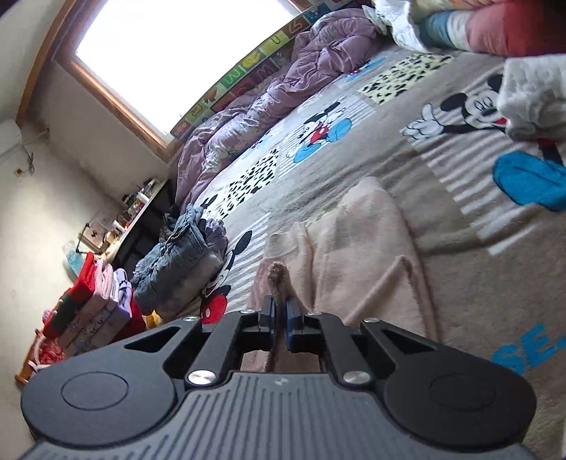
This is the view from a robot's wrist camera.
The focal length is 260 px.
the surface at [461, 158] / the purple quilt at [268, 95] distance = 1.26 metres
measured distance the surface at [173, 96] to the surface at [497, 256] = 2.06 metres
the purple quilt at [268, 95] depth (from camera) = 1.30 metres
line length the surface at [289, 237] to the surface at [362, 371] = 0.37 metres
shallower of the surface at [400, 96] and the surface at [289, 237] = the surface at [289, 237]
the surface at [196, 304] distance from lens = 0.55 metres
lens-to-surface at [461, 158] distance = 0.28 metres
